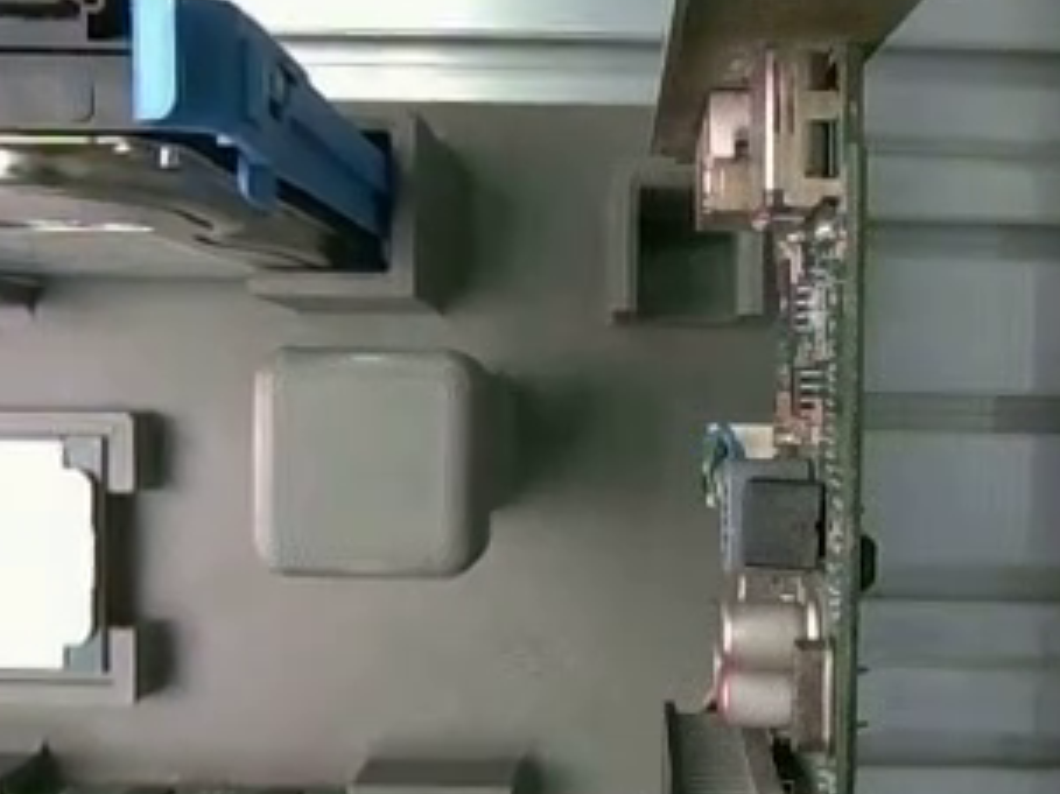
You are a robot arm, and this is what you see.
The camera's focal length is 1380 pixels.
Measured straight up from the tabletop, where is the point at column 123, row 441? Measured up from the tabletop, the point at column 123, row 441 is at 0.017 meters.
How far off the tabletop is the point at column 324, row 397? Relative to the tabletop, the height of the point at column 324, row 397 is 0.145 meters.
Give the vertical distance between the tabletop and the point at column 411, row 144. Measured up from the tabletop, the point at column 411, row 144 is at 0.044 meters.
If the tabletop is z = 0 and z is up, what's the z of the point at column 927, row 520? Measured up from the tabletop, the point at column 927, row 520 is at 0.000 meters.
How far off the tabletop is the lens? The camera is 0.317 meters above the tabletop.
